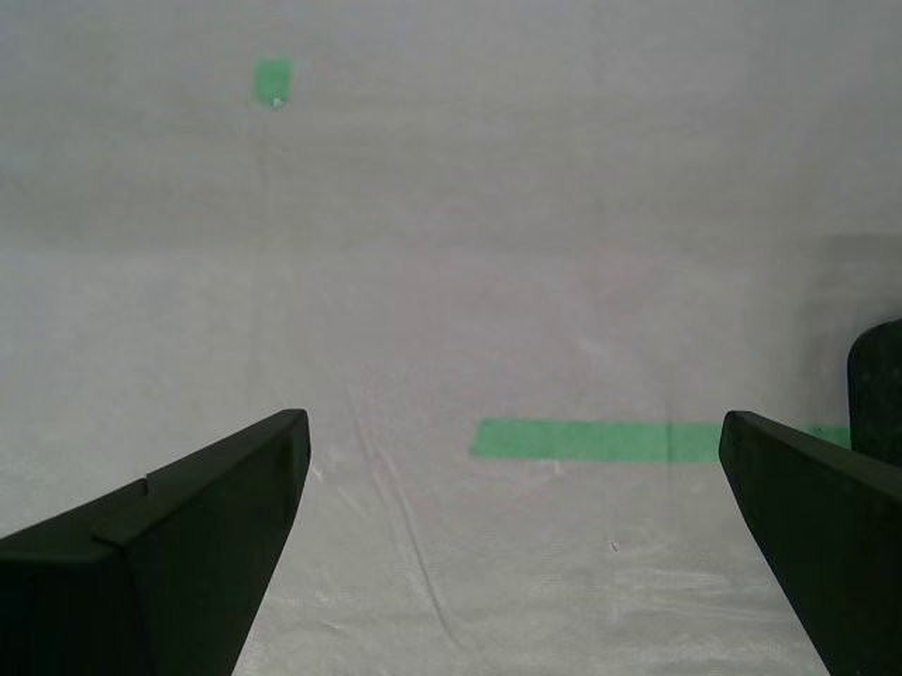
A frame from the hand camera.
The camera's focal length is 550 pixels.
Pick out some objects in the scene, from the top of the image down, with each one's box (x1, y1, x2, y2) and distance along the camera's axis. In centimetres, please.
1. green tape strip: [254, 59, 292, 108]; 29.6 cm
2. green tape strip: [471, 418, 850, 463]; 27.0 cm

